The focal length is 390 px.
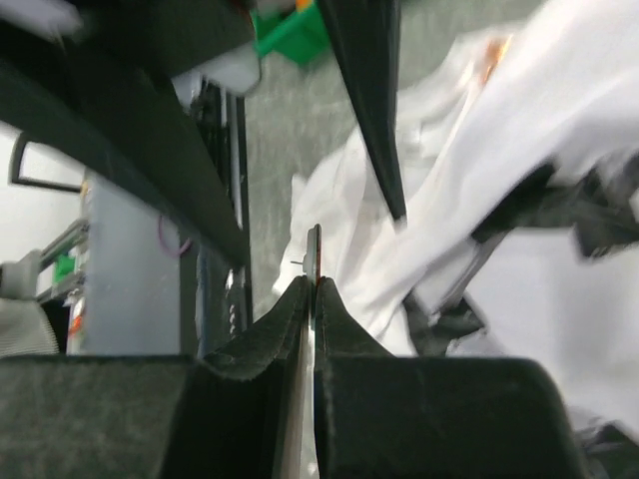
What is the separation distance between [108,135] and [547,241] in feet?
0.88

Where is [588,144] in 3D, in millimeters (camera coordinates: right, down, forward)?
(171, -61, 254)

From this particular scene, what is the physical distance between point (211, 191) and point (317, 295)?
60 mm

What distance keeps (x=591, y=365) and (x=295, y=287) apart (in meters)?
0.21

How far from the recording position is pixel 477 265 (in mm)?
294

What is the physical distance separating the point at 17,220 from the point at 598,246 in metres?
2.08

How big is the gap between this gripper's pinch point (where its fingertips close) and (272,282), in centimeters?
30.3

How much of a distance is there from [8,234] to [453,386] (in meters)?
2.12

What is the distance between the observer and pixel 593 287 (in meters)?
0.24

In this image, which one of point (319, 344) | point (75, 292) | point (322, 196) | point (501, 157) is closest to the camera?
point (319, 344)

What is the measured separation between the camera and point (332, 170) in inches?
14.27

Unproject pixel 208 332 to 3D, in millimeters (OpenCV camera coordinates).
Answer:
(-154, 123, 504)

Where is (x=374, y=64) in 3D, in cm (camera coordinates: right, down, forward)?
(1.2, -4.3, 9.8)

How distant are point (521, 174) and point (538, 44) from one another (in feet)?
0.33

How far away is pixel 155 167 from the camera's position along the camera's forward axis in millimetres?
119

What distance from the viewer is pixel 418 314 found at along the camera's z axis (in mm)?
318

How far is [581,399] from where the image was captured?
0.24m

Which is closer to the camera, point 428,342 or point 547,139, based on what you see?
point 547,139

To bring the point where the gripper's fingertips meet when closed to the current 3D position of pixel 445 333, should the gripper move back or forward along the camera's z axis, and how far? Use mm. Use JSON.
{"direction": "forward", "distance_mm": 149}

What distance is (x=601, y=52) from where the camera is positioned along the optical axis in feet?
0.86

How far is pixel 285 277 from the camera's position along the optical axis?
42.3cm

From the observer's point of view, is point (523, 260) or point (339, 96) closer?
point (523, 260)

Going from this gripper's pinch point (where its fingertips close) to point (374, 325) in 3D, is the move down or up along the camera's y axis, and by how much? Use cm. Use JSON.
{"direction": "down", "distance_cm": 5.7}

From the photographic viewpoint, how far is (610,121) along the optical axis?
0.800 ft

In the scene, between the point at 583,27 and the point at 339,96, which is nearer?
the point at 583,27

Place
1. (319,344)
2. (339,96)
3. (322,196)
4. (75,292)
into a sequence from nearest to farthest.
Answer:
(319,344) → (322,196) → (339,96) → (75,292)

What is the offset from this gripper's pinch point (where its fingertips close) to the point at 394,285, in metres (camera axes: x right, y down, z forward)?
(0.061, 0.022, 0.174)
